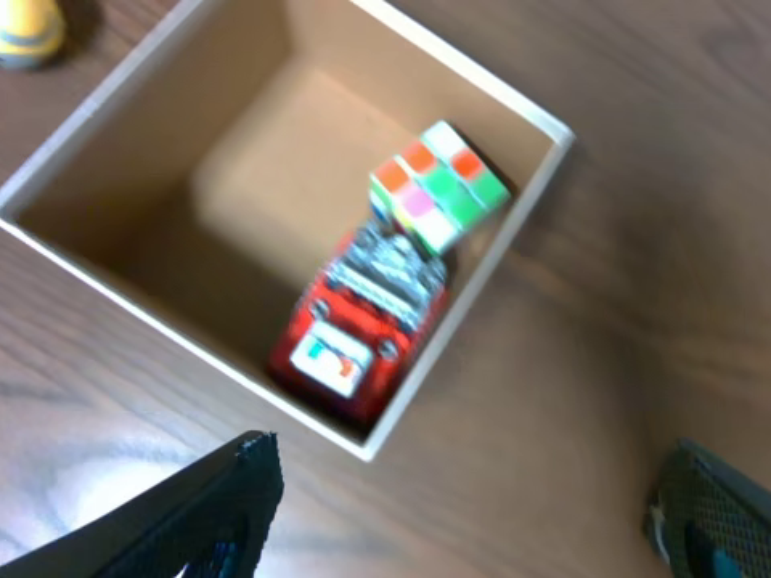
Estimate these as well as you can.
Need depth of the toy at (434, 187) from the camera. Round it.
29 cm
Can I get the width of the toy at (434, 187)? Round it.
6 cm
